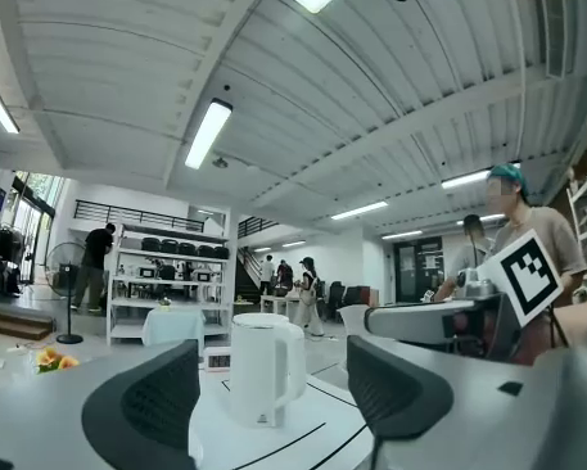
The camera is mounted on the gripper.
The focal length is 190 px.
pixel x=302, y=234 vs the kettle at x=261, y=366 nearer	kettle at x=261, y=366
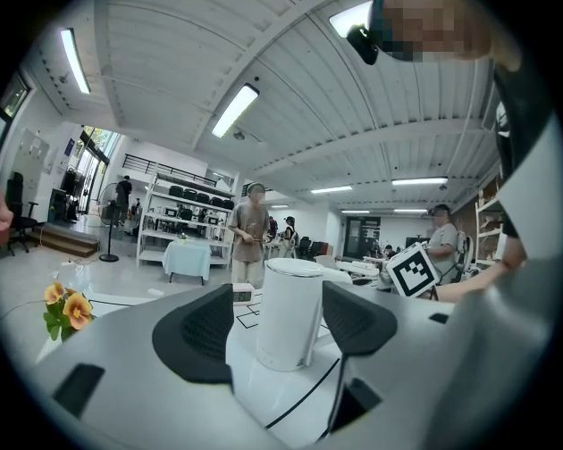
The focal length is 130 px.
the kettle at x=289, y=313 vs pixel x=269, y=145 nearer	kettle at x=289, y=313
